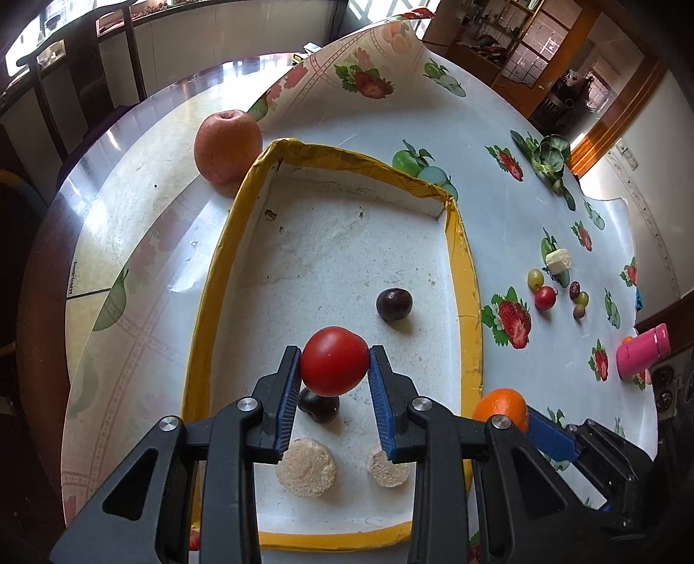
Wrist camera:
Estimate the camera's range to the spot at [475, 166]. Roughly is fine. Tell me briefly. Somewhere near 307 mm.
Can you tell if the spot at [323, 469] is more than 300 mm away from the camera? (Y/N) N
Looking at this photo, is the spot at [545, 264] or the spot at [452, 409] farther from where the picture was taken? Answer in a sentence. The spot at [545, 264] is further.
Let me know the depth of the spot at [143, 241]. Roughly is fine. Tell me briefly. 170 mm, roughly.
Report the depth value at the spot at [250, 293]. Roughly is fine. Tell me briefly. 192 mm from the camera.
